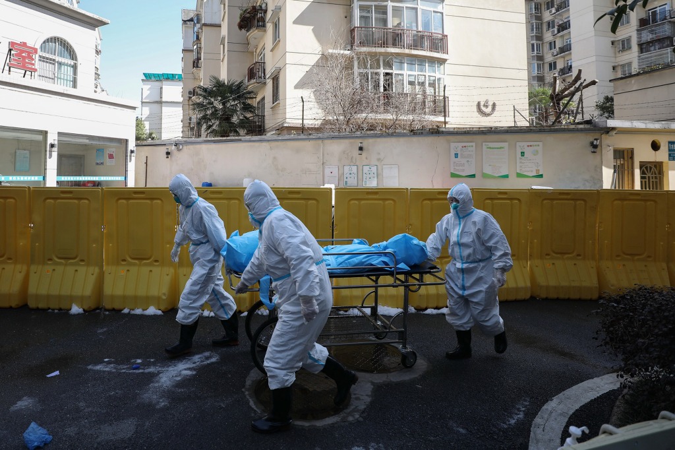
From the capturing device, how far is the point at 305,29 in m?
24.2

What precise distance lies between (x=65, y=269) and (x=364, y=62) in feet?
65.7

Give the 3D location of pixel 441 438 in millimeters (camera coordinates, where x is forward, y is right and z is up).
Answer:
(3303, 751, -1543)

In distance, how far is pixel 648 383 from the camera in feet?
9.24

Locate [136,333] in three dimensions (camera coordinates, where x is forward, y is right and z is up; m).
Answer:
(5.70, -2.52, -1.35)

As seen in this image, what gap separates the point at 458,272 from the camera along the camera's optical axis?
494cm

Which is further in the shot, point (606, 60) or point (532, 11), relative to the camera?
point (532, 11)

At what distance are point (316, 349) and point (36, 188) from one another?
18.4 ft

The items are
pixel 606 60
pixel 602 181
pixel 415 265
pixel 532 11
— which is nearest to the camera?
pixel 415 265

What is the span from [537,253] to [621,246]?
1.38 meters

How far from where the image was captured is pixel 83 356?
493cm

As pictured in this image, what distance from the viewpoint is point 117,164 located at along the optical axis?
1916 centimetres

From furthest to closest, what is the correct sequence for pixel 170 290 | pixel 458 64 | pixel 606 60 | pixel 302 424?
pixel 606 60
pixel 458 64
pixel 170 290
pixel 302 424

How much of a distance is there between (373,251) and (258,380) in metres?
1.64

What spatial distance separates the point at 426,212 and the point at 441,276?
1009mm

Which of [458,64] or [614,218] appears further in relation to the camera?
[458,64]

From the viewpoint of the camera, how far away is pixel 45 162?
16.7 metres

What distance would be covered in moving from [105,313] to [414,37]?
71.8ft

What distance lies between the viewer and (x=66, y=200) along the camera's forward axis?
6.81 metres

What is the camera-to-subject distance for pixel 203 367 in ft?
15.1

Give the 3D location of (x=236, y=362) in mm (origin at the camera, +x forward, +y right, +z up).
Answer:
(4766, -1056, -1435)

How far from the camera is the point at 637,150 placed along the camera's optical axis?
16.0 metres

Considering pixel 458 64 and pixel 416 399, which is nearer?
pixel 416 399
